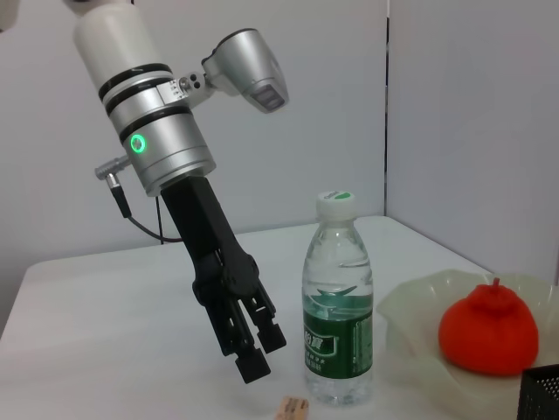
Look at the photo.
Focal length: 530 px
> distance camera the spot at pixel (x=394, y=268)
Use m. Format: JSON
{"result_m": 0.731}
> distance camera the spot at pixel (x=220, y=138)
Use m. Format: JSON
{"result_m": 0.851}
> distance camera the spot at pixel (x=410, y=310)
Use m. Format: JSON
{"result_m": 0.525}
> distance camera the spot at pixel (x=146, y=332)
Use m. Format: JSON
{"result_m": 0.587}
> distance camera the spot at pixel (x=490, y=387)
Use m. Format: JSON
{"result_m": 0.464}
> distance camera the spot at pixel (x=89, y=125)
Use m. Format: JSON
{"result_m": 0.794}
